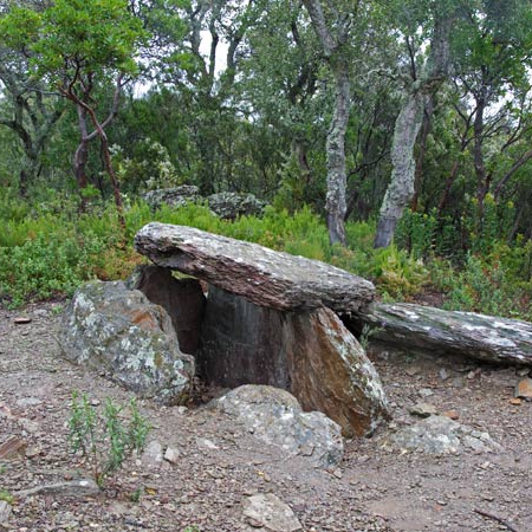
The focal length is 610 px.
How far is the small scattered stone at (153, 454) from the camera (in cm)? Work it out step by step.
Endpoints: (152, 440), (152, 465)
Physical size ≈ 16.1 cm
Apparent size = 465 - 440 = 25 px
Distance from the camera = focal length · physical size / apparent size = 610 · 16.1 / 25 = 392.8 cm
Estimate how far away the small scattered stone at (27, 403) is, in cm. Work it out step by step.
Endpoints: (16, 404), (41, 400)
Physical size ≈ 18.5 cm
Apparent size = √((41 - 16)² + (404 - 400)²) = 25 px
Distance from the camera = focal length · physical size / apparent size = 610 · 18.5 / 25 = 451.4 cm
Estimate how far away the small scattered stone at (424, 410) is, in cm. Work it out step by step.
Endpoints: (408, 410), (436, 410)
Physical size ≈ 26.4 cm
Apparent size = 436 - 408 = 28 px
Distance from the camera = focal length · physical size / apparent size = 610 · 26.4 / 28 = 575.1 cm
